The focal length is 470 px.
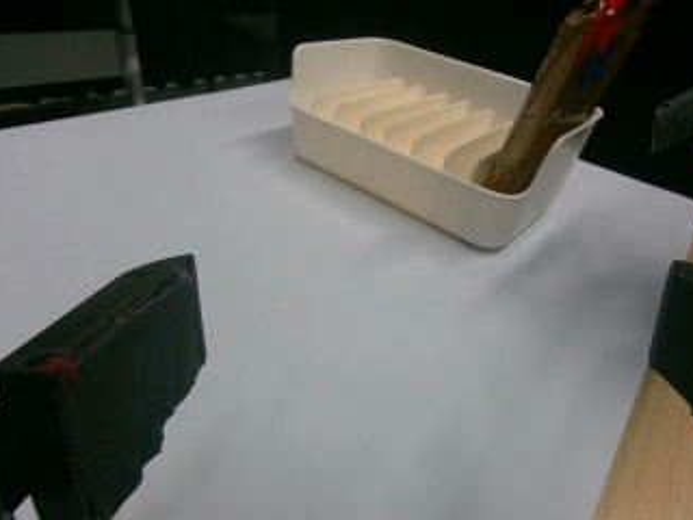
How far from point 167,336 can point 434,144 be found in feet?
0.995

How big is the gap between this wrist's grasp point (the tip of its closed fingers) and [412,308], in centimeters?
17.0

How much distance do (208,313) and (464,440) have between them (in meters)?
0.146

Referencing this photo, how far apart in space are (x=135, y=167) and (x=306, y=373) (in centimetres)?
24.5

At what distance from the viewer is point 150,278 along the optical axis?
0.079 meters

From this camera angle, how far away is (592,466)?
0.203 metres

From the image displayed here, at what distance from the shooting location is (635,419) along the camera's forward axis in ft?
0.791

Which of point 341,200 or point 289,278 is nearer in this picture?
point 289,278

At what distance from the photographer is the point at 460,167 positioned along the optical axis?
33.5 cm

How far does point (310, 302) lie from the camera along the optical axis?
273 millimetres

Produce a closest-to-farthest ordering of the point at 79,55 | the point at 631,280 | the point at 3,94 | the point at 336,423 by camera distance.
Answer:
the point at 336,423
the point at 631,280
the point at 79,55
the point at 3,94

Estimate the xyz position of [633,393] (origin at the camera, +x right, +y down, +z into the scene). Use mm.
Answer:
(155, 72, 241)

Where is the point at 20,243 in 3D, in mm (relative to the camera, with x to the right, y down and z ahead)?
(-191, -10, 289)

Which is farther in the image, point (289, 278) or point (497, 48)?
point (497, 48)

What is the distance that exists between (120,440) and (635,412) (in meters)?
0.266

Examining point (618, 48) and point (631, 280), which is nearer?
point (618, 48)

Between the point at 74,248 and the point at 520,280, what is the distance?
0.928ft

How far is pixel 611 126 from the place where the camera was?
2.463 ft

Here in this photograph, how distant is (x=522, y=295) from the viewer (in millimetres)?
299

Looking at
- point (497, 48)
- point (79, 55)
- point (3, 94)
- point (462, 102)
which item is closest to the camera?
point (462, 102)

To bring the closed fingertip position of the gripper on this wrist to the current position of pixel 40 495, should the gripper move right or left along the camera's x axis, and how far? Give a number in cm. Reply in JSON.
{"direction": "left", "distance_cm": 5.7}

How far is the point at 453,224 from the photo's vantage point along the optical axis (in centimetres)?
33.7

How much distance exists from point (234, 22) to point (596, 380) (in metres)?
1.708

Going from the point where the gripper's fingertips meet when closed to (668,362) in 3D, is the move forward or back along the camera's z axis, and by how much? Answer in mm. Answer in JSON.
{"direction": "back", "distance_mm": 31}

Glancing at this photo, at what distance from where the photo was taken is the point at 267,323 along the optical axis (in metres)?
0.256

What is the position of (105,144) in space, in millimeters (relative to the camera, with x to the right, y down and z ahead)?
(-202, -98, 408)

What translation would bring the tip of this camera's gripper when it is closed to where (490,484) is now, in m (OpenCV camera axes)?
(0.042, 0.088, 0.081)
